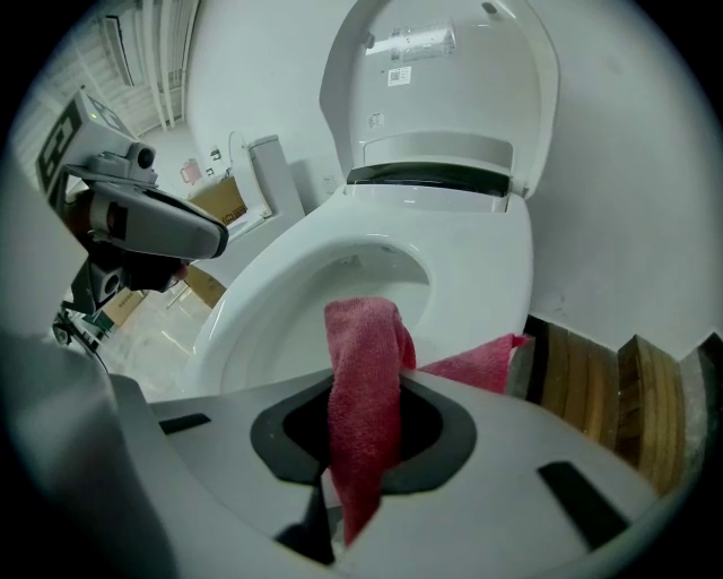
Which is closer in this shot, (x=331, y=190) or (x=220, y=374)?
(x=220, y=374)

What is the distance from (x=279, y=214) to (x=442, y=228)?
0.731 metres

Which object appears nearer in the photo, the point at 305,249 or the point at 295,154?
the point at 305,249

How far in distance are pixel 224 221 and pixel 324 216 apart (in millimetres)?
974

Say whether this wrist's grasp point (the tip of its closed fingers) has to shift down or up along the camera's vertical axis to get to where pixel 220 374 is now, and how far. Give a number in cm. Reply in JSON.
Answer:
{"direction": "down", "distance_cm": 6.0}

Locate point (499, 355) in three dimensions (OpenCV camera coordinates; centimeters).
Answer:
(8.9, 4.6, 9.1)

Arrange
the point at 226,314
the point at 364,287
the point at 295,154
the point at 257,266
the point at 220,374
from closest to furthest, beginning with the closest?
the point at 220,374
the point at 226,314
the point at 257,266
the point at 364,287
the point at 295,154

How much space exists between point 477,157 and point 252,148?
77.3 centimetres

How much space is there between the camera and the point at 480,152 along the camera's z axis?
0.754ft

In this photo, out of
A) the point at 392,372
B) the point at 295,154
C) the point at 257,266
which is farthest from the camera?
the point at 295,154

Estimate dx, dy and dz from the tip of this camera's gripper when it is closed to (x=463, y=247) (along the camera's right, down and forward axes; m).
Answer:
(0.127, -0.100, 0.082)

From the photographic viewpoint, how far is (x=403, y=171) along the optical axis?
0.254m

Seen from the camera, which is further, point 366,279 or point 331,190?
point 331,190

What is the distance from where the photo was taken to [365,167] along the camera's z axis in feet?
1.017

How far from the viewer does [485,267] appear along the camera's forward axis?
16.0 centimetres

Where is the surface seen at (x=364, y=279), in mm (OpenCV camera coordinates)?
(-1, -14, 426)

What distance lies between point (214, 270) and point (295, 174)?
0.632 metres

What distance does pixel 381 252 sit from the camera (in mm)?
374

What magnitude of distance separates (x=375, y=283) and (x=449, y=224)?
0.773 feet

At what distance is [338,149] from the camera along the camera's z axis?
13.30 inches

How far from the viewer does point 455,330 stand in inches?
5.14

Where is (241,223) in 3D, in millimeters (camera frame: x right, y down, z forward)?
(-638, -320, 740)

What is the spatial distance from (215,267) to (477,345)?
90.3 cm

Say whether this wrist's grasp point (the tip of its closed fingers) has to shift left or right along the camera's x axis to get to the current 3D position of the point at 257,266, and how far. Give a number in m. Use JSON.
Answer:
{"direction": "left", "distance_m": 0.173}

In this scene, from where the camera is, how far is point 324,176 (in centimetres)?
68.1

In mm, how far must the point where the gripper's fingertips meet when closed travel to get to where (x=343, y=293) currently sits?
314

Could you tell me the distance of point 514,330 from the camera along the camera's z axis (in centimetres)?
11.0
